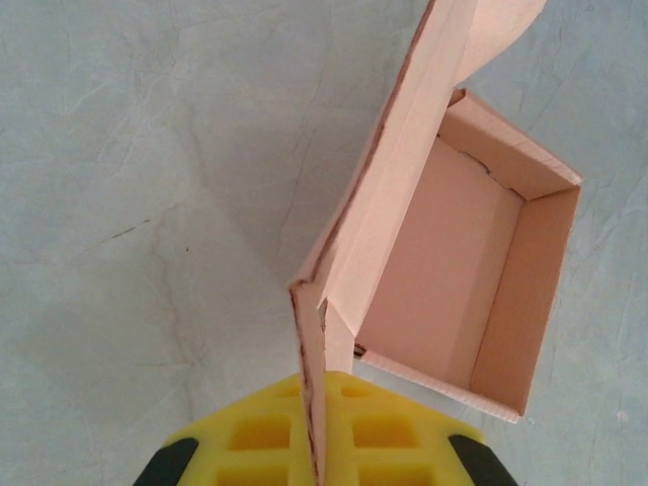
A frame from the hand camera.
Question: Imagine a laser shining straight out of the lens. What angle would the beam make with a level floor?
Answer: 65 deg

